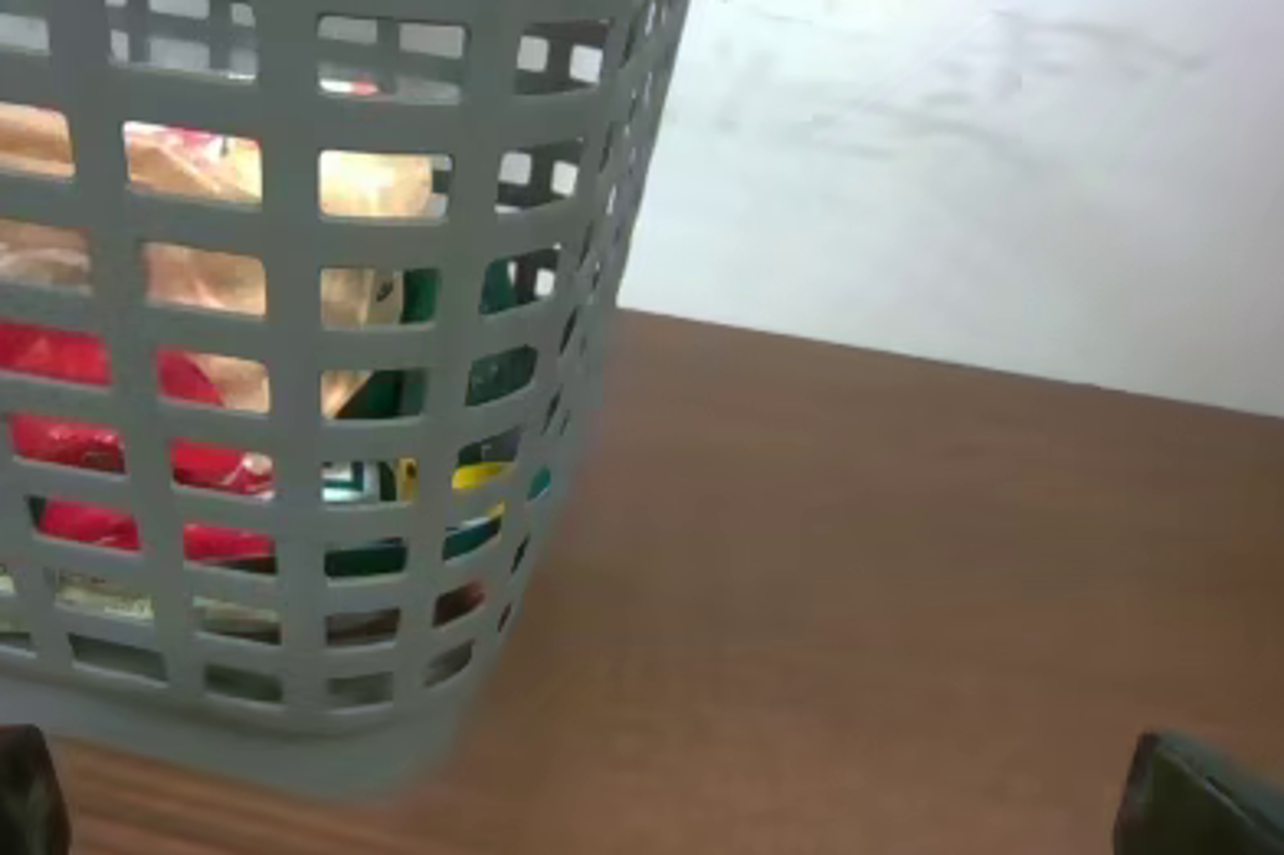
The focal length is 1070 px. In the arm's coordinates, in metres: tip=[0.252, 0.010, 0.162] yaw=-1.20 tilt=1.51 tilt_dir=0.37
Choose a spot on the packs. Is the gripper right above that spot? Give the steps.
Packs: at (47, 430)
Spot straight below the gripper: below the image
Gap right in the image ≈ -0.118 m
Gap up in the image ≈ 0.137 m
Image right, in the arm's axes = (cos(yaw), sin(yaw)) = (cos(-1.20), sin(-1.20)) = (0.362, -0.932)
Image up, in the arm's axes = (-sin(yaw), cos(yaw)) = (0.932, 0.362)
Move = gap right × image right + gap up × image up = -0.118 × (0.362, -0.932) + 0.137 × (0.932, 0.362) = (0.085, 0.160) m
Goal = tip + move = (0.252, 0.010) + (0.085, 0.160) = (0.337, 0.170) m
Distance to move = √(0.085² + 0.160²) = 0.181 m
Lined up (within 0.02 m)? 0.181 ≥ 0.02, so no
